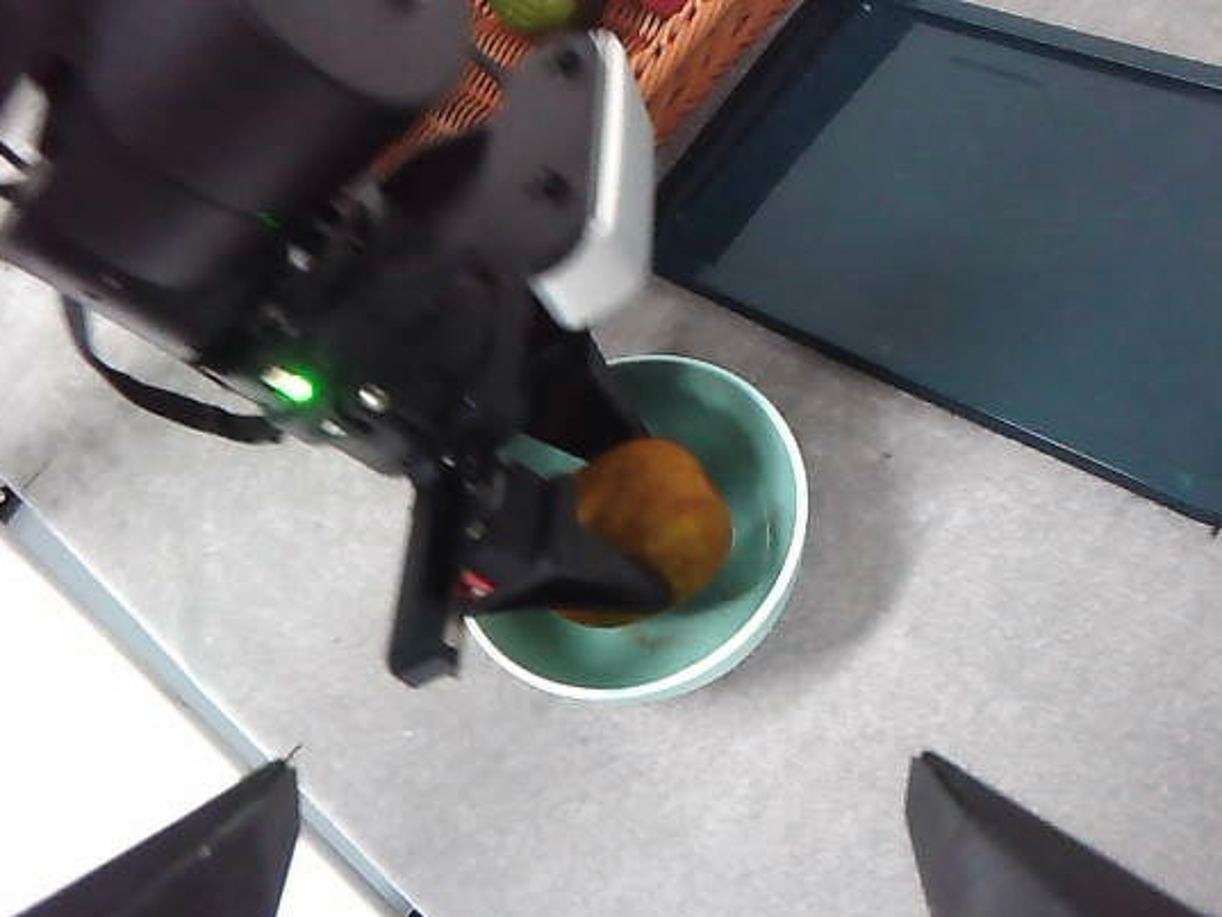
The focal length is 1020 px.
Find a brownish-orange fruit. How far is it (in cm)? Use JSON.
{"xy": [654, 501], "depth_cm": 30.8}
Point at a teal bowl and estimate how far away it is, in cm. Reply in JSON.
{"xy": [692, 403], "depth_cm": 34.4}
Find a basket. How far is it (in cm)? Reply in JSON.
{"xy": [683, 51], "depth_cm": 39.4}
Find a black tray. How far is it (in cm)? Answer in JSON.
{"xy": [1043, 226], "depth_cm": 37.7}
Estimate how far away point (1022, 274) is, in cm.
37.2
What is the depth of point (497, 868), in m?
0.354
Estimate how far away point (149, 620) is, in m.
0.449
